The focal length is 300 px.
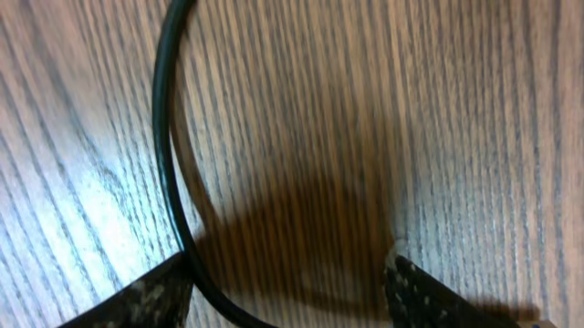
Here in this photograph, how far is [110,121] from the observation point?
0.300 ft

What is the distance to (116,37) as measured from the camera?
8.7 cm

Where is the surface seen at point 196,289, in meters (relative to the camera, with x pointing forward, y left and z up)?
(0.100, 0.033, -0.042)

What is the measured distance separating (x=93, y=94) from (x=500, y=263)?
0.463 ft

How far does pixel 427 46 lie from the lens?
0.284 feet

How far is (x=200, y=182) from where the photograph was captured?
0.094m

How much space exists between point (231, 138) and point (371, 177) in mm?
45

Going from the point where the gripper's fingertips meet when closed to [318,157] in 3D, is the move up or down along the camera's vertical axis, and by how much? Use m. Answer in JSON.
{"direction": "up", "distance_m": 0.036}

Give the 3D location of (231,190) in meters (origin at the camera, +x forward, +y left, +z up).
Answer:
(0.094, 0.020, -0.008)

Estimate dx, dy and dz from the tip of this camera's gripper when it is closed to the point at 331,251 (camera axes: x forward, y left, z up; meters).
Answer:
(0.002, -0.014, 0.005)

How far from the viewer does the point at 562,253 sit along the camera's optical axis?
96 millimetres

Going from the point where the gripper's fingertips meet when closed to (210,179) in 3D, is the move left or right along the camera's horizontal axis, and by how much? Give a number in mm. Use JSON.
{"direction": "left", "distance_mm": 25}

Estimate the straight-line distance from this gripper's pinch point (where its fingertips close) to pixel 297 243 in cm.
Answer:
0.8

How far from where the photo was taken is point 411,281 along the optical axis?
0.076 metres

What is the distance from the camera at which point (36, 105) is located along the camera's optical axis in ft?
0.298

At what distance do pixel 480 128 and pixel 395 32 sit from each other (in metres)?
0.039

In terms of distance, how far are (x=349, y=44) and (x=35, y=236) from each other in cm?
11.9

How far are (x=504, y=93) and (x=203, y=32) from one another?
0.092 m

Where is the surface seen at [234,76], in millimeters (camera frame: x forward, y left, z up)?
(89, 17, 27)

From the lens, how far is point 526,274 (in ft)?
0.320

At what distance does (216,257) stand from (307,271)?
0.031 meters

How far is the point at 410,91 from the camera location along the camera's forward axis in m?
0.089
